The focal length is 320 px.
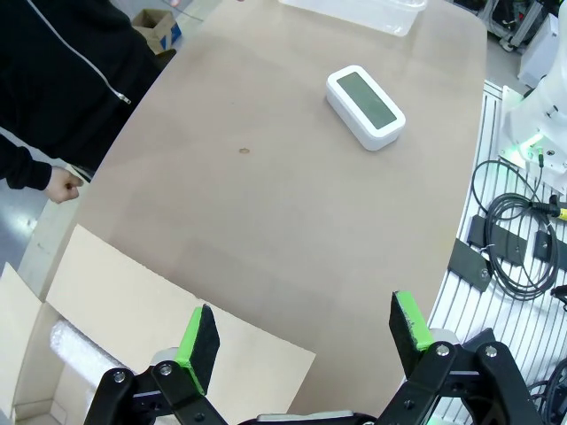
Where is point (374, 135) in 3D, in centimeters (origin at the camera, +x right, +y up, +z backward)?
(13.3, 11.9, -44.5)

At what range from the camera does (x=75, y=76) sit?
469 millimetres

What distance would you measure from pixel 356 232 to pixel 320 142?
0.506 ft

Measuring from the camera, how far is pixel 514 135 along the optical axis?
614 mm

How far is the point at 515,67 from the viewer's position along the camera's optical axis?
61.42 inches

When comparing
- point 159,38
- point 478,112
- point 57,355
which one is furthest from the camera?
point 159,38

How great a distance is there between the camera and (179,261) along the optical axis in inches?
17.97

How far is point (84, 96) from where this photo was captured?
511 mm

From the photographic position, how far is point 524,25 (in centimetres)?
134.8

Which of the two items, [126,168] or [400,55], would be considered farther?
[400,55]

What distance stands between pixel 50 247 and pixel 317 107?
5.433 feet

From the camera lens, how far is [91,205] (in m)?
0.492

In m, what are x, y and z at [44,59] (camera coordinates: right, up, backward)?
(-0.412, 0.271, -0.395)

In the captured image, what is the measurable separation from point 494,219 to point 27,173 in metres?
1.028

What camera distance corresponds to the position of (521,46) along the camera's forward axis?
154.4 centimetres

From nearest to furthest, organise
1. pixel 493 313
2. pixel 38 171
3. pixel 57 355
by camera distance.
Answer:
pixel 57 355 < pixel 493 313 < pixel 38 171

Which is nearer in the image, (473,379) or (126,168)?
(473,379)

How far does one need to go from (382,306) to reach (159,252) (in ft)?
1.103

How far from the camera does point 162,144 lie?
0.514 metres

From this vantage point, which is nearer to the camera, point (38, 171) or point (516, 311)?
point (516, 311)

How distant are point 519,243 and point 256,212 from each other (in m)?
0.560

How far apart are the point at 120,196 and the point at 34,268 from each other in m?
1.482

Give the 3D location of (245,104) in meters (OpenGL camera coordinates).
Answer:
(-0.063, 0.193, -0.525)
